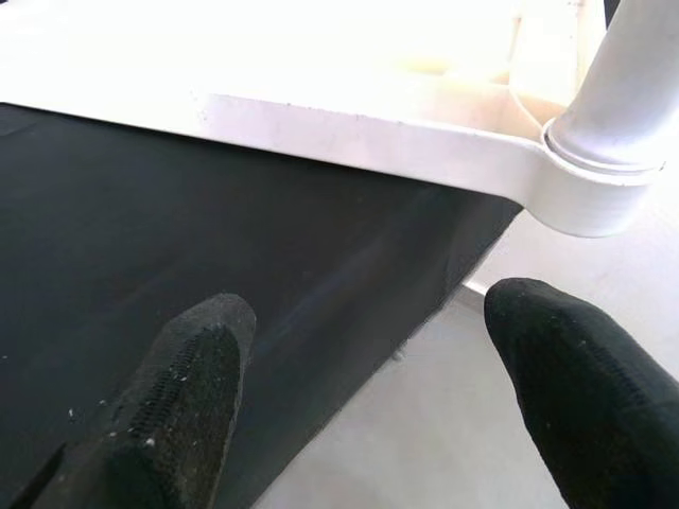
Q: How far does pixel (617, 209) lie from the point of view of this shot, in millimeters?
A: 188
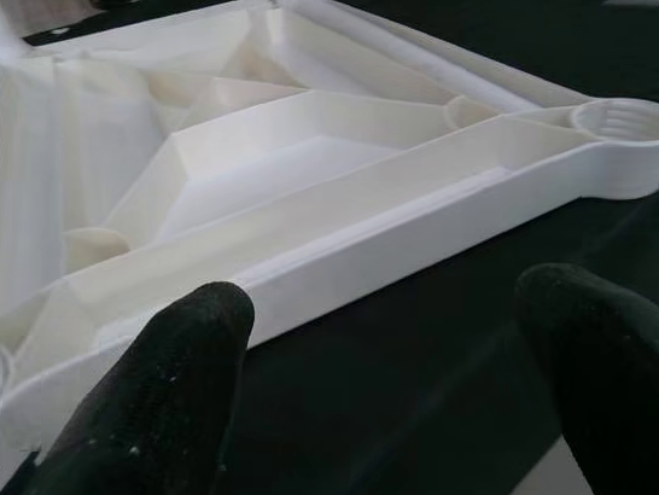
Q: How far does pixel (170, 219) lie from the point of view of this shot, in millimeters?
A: 306
